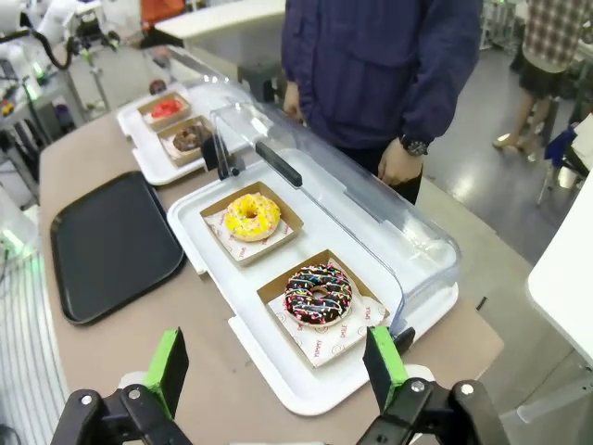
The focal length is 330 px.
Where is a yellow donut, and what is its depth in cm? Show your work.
Position in the image: (252, 217)
Opposite edges: (229, 229), (276, 206)
Span in the image = sqrt((276 - 229)^2 + (229 - 206)^2) = 52 px
Physical span ≈ 8.9 cm
Depth = focal length * physical span / span in the image = 330 * 8.9 / 52 = 56.5 cm
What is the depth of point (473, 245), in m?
1.538
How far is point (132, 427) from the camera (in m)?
0.080
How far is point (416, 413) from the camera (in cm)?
7.8
